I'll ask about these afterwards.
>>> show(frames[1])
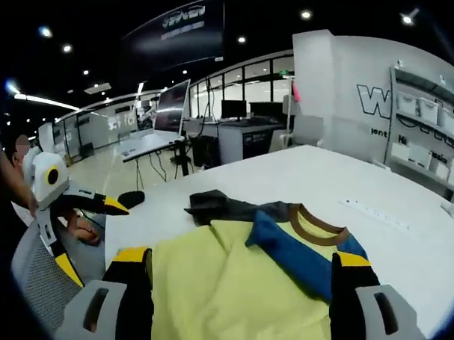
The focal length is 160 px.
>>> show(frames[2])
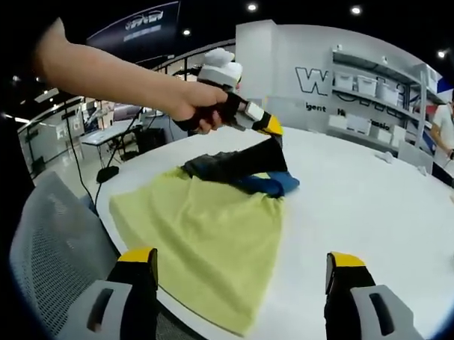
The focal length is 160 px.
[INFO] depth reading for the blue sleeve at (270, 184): 31.9 centimeters
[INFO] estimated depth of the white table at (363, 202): 27.7 centimeters
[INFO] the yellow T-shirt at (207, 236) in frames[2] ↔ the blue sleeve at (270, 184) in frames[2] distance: 16.7 centimeters
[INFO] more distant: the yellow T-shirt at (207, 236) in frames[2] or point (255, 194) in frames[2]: point (255, 194) in frames[2]
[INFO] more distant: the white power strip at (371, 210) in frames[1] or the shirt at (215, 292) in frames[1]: the white power strip
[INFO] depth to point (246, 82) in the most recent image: 242.8 centimeters
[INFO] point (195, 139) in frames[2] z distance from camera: 79.0 centimeters
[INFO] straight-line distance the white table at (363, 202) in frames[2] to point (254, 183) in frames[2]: 29.1 centimeters
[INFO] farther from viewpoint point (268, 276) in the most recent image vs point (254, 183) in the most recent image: point (254, 183) in the most recent image
